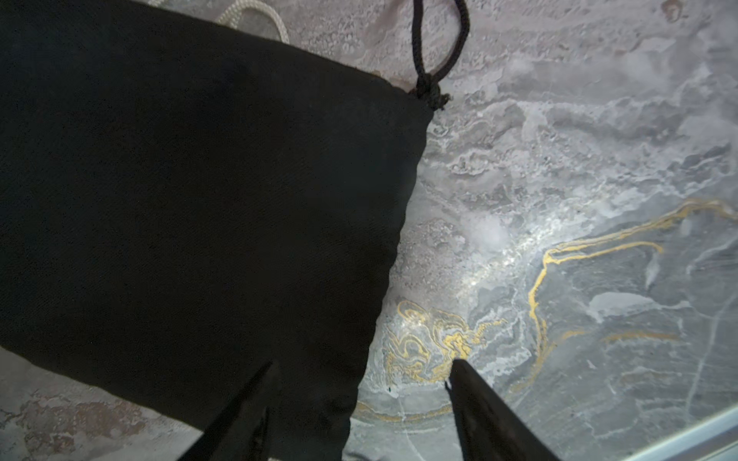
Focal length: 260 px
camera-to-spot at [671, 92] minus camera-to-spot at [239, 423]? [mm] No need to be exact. The spot at [671, 92] is 44mm farther back.
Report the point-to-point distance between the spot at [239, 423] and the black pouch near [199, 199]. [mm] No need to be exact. I get 94mm.
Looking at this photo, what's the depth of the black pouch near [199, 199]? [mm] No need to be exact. The black pouch near [199, 199] sits about 123mm away.
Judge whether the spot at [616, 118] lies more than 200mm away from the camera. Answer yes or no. No
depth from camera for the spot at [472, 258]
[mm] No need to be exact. It's 133mm away.
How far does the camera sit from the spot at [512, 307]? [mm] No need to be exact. It's 134mm away.
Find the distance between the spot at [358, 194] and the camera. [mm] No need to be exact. Around 122mm.
